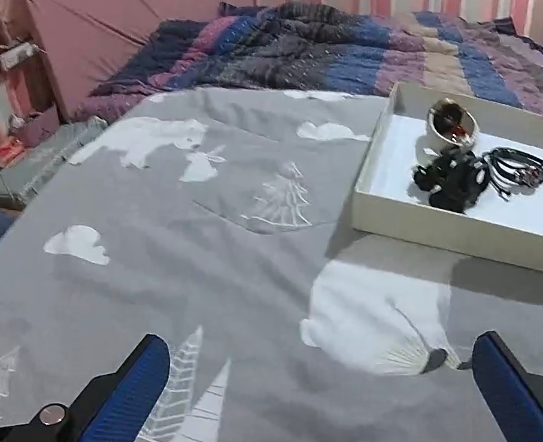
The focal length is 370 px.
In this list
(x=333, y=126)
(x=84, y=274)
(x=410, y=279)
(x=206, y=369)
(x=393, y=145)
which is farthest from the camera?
(x=333, y=126)

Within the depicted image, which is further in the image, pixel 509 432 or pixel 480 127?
pixel 480 127

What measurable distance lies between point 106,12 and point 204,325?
1675 mm

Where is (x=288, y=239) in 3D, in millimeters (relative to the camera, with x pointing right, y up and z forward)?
(12, -13, 267)

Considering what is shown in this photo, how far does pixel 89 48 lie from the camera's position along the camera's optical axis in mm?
1311

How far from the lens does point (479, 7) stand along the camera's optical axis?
2110 mm

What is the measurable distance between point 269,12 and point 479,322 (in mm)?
1997

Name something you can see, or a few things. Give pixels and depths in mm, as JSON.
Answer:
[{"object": "shallow white tray", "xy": [510, 233], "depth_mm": 210}]

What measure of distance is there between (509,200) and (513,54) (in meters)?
1.74

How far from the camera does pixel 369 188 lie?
0.30 metres

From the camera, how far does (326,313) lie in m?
0.21

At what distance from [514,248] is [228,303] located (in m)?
0.20

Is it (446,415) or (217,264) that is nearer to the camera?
(446,415)

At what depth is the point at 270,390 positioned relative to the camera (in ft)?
0.59

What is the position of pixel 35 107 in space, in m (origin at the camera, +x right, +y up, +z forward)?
(-0.984, 0.466, 1.245)

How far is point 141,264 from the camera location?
0.26 meters

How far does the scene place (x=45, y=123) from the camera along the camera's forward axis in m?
1.20

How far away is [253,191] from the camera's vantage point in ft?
1.02
